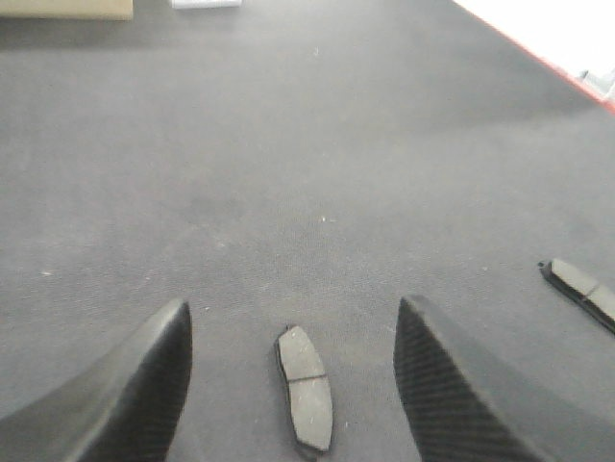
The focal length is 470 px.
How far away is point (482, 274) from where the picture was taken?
497 millimetres

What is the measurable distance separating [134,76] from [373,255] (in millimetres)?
444

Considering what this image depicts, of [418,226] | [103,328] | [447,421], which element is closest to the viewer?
[447,421]

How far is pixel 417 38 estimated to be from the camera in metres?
0.949

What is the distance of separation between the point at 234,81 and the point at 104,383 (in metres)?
0.689

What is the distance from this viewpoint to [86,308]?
0.405 meters

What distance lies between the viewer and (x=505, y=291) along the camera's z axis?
0.485 metres

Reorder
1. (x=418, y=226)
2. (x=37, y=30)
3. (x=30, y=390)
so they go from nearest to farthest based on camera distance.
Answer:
(x=30, y=390), (x=418, y=226), (x=37, y=30)

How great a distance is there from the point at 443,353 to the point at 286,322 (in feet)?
1.117

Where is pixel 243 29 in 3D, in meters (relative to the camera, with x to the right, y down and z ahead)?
(-0.091, -0.331, 0.866)

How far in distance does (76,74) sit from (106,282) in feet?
1.262

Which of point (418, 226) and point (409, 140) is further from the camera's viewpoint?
point (409, 140)

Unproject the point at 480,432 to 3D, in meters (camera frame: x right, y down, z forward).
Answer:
(0.029, 0.034, 0.074)

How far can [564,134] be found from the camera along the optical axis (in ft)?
2.437

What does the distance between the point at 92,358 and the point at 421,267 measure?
0.318 metres

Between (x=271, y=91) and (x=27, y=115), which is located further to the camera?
(x=271, y=91)

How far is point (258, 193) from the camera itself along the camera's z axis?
54.2cm

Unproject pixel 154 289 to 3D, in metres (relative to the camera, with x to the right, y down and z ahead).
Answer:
(-0.125, 0.070, 0.429)

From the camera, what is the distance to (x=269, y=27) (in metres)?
0.890

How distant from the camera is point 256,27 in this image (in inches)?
34.68

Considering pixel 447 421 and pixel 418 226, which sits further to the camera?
pixel 418 226

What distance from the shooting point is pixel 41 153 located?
0.542 m

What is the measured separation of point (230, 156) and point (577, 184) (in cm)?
46.7
